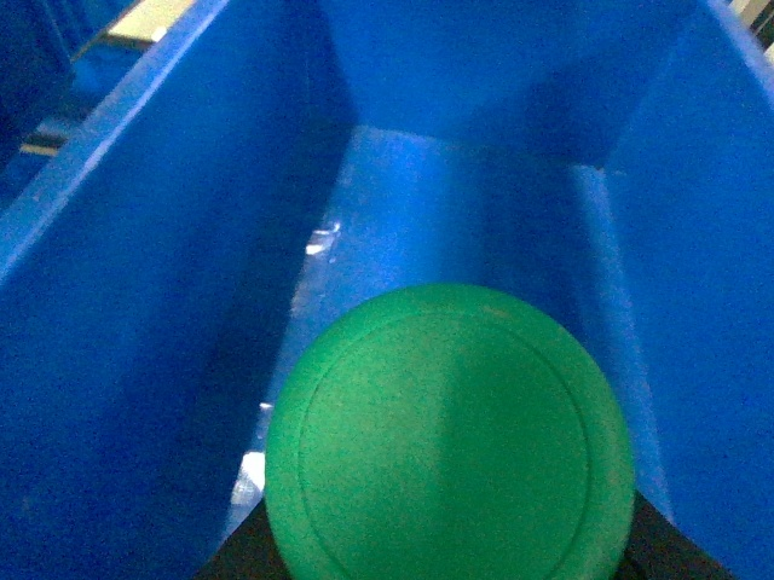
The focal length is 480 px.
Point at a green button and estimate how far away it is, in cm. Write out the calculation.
Position in the image: (451, 438)
Edge pixels: (269, 431), (628, 431)
Size in pixels = 628 - 269 = 359 px
Real size: about 4.9 cm
Depth = focal length * real size / size in pixels = 480 * 4.9 / 359 = 6.6 cm
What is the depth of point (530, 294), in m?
0.392
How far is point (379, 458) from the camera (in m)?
0.062
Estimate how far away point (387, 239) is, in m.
0.412
